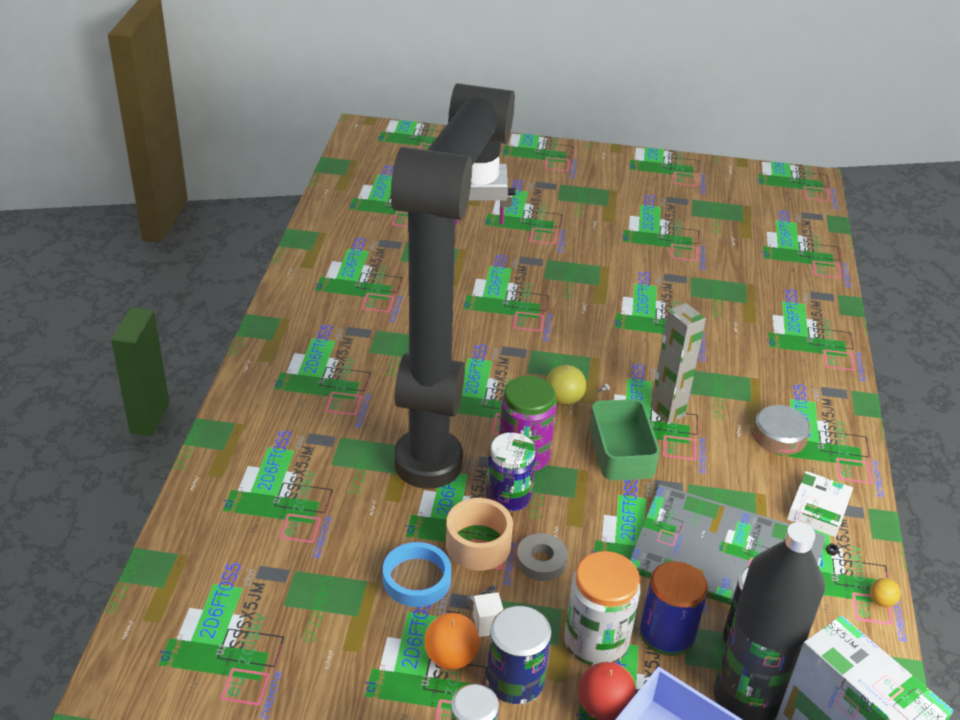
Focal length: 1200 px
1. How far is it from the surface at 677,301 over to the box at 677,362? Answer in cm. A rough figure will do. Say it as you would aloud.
Thirty-five centimetres
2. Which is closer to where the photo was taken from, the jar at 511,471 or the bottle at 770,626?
The bottle
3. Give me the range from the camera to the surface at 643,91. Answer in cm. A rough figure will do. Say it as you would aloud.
Three hundred eighty-two centimetres
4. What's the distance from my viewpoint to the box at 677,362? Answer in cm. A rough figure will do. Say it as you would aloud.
One hundred eighty-three centimetres
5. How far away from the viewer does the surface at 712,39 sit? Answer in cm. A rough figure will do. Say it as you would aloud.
Three hundred seventy-four centimetres
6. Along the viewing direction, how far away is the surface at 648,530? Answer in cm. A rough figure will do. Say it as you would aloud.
One hundred seventy-two centimetres
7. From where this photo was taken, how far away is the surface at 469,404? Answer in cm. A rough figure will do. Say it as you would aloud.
One hundred ninety-two centimetres
